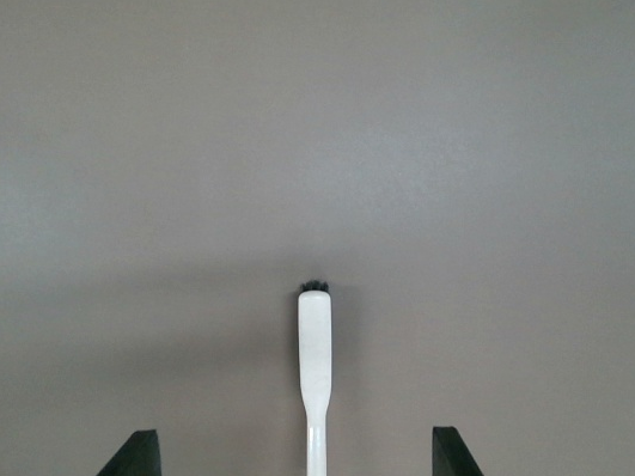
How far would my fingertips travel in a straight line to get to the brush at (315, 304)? 385 mm
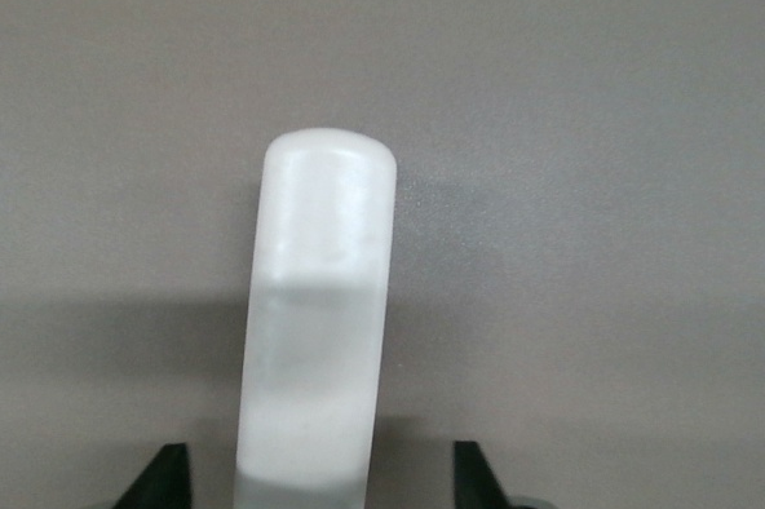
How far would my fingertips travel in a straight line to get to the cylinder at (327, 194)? 87 mm
